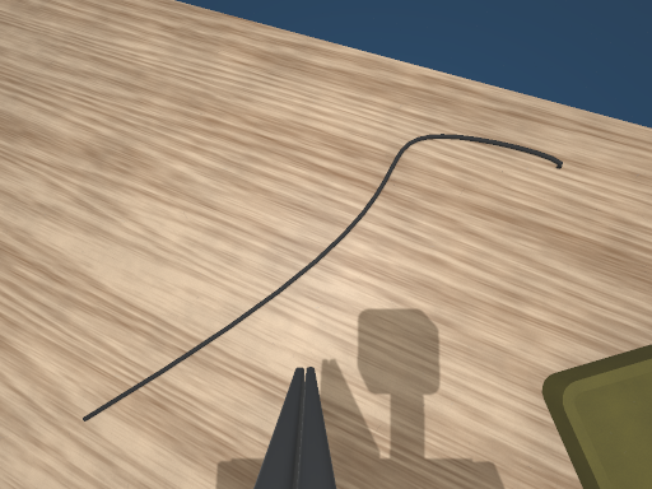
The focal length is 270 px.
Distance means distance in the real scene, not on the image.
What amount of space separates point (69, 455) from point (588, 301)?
1.303ft

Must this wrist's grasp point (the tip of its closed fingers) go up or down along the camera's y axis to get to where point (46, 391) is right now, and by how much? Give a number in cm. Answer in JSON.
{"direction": "down", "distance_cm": 5.3}

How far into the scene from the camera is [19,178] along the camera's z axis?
0.833ft

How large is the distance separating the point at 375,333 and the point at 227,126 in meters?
0.220

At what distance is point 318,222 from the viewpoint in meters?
0.219

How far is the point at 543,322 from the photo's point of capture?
189 mm

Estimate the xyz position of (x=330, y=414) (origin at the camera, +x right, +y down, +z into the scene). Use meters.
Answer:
(0.003, 0.121, 0.189)

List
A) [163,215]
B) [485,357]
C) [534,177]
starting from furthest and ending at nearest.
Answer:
[163,215] > [534,177] > [485,357]

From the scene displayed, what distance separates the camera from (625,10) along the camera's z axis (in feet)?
3.496

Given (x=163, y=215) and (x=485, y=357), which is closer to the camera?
(x=485, y=357)

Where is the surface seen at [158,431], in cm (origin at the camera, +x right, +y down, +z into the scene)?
(-12.4, 13.8, 19.8)

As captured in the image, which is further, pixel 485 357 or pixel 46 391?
pixel 46 391

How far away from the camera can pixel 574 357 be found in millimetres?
183

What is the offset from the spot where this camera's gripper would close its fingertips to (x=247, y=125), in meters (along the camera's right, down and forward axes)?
(-0.062, -0.172, 0.116)

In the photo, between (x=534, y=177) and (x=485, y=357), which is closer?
(x=485, y=357)

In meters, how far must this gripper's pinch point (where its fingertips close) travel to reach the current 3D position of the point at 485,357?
0.137

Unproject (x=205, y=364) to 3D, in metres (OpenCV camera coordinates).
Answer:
(-0.092, 0.092, 0.204)

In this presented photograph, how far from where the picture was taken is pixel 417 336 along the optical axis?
195mm

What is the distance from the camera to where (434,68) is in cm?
109.2

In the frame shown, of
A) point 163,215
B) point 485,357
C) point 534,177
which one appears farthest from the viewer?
point 163,215

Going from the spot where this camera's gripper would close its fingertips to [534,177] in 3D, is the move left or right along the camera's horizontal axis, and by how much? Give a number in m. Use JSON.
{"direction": "right", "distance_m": 0.174}

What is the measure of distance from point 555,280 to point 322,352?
0.178 m

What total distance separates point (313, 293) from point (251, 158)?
0.131 metres

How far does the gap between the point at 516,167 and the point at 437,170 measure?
0.200 ft

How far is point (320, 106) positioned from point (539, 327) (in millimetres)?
246

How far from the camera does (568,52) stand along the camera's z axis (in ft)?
3.450

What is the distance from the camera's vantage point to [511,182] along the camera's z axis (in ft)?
0.692
